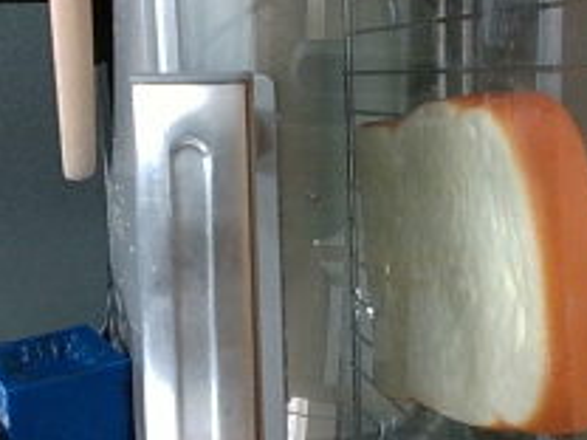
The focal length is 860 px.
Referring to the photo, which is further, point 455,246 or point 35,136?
point 35,136

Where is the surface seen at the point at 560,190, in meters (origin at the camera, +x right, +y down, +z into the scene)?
(0.070, -0.008, 0.222)

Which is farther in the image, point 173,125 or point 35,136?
point 35,136

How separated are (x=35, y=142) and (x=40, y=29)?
0.221ft

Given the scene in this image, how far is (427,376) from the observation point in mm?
292

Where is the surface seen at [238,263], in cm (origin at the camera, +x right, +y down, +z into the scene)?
(-1.0, 0.8, 16.2)

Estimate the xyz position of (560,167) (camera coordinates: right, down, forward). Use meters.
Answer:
(0.070, -0.014, 0.223)

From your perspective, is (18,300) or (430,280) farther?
(18,300)

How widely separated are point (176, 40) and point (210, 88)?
46 mm

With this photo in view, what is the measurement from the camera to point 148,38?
0.203 m

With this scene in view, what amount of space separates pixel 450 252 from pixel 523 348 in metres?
0.046

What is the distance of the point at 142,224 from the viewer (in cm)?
15.9

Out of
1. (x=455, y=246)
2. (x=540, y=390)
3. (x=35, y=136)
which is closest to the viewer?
(x=540, y=390)

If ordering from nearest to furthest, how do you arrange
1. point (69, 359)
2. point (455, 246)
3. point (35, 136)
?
point (455, 246), point (69, 359), point (35, 136)

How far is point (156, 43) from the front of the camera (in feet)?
0.661

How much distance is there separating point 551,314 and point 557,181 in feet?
0.115

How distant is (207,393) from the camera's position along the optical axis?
6.41 inches

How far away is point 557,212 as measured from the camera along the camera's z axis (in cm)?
22.2

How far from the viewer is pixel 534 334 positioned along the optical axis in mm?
229

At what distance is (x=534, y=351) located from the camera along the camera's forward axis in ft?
0.753

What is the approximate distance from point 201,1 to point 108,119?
10.6 centimetres

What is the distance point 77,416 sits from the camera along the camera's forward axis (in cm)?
29.4

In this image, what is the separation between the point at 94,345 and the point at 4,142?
0.238 m
